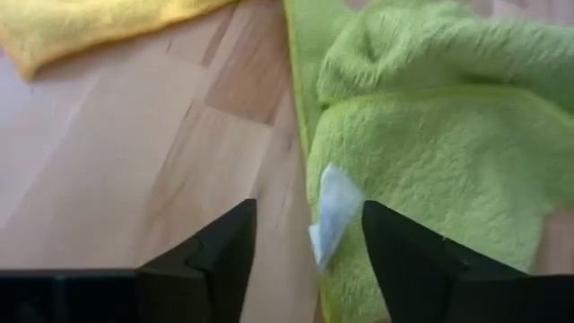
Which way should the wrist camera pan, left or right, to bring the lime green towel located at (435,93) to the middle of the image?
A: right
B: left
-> A: right
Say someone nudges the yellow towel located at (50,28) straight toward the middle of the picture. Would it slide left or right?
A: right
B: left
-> A: right
